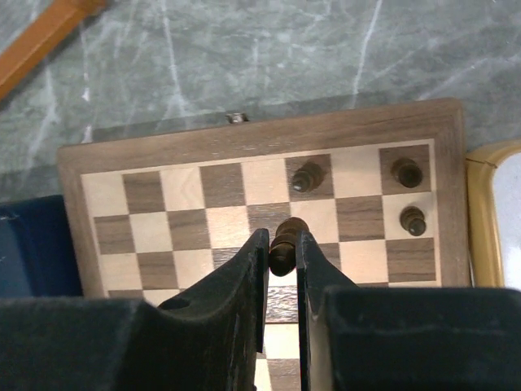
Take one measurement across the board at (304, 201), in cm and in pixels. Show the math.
Physical size: about 28.7 cm
Edges: (68, 215), (464, 192)
Size in pixels = sqrt((464 - 68)^2 + (215 - 192)^2) = 397 px
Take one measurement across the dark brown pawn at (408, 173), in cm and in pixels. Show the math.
Physical size: about 1.9 cm
Edges: (396, 161), (419, 184)
Size in pixels = sqrt((419 - 396)^2 + (184 - 161)^2) = 33 px
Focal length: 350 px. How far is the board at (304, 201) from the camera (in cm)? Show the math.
Distance from the camera = focal length * physical size / size in pixels = 350 * 28.7 / 397 = 25.3 cm
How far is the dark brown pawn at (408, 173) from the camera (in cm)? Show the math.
Distance from the camera = focal length * physical size / size in pixels = 350 * 1.9 / 33 = 20.2 cm
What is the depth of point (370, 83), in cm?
24.3
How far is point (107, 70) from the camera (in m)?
0.272
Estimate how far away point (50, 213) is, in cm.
26.7
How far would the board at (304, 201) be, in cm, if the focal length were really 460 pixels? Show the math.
Distance from the camera = focal length * physical size / size in pixels = 460 * 28.7 / 397 = 33.3 cm
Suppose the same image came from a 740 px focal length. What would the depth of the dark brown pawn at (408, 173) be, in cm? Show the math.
Distance from the camera = focal length * physical size / size in pixels = 740 * 1.9 / 33 = 42.6 cm
